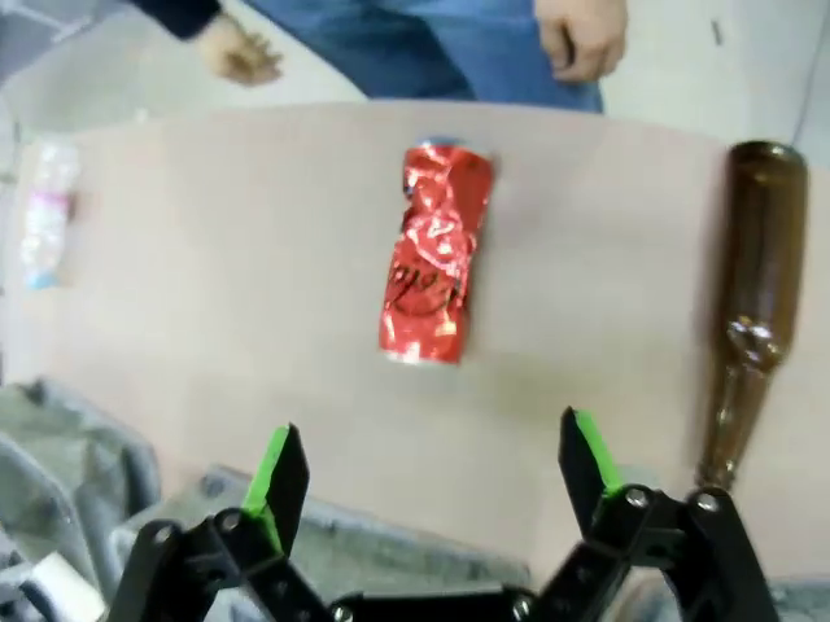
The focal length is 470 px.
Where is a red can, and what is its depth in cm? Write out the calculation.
Pixel: (435, 254)
Opposite edges: (419, 360), (453, 145)
Apparent size = √((453 - 419)² + (360 - 145)²) = 218 px
Real size ≈ 10.5 cm
Depth = focal length × real size / apparent size = 470 × 10.5 / 218 = 22.6 cm
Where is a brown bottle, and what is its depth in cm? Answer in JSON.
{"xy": [759, 259], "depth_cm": 17.4}
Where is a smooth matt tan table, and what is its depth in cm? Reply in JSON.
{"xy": [196, 298], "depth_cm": 33.1}
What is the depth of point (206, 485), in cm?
30.9
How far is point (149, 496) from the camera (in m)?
0.358
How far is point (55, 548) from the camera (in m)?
0.263
